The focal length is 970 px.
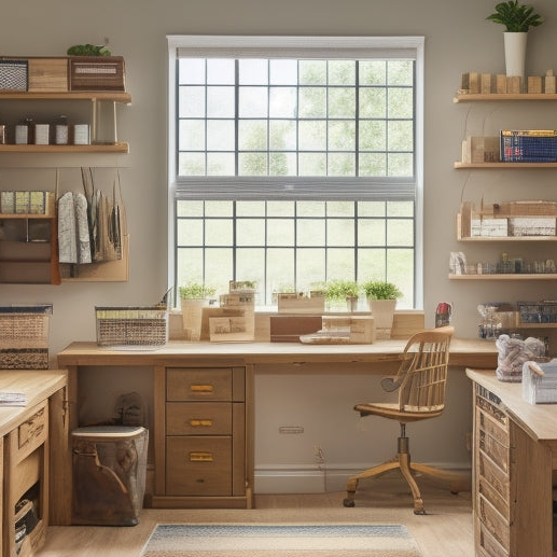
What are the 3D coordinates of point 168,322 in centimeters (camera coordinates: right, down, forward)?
(-70, 28, 616)

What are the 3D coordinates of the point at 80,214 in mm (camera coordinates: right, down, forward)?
(-1231, -395, 5990)

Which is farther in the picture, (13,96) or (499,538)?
(13,96)

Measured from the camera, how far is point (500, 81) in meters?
6.13

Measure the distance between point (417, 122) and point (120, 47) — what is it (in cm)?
200

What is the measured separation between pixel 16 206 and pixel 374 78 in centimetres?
246

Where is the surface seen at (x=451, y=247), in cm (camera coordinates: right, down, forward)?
(113, -20, 629)

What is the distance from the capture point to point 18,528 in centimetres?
463

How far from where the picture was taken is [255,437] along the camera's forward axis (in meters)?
6.29

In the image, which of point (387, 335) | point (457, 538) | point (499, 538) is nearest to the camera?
point (499, 538)

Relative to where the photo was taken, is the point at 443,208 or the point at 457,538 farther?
the point at 443,208

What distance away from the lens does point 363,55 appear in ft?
20.7

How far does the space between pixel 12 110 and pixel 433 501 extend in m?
3.62

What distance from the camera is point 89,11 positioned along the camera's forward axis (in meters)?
6.21

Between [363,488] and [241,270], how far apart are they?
1.62 metres

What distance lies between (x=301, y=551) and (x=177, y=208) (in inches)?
97.1

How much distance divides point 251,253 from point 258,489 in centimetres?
154

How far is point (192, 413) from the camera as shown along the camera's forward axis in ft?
18.7

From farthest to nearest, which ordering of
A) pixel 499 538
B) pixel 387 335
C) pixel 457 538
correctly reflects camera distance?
pixel 387 335 > pixel 457 538 > pixel 499 538

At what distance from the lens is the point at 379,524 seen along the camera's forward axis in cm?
546

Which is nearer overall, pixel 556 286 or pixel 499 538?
pixel 499 538

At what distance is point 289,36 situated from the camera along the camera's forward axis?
6222 mm

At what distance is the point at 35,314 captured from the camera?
227 inches
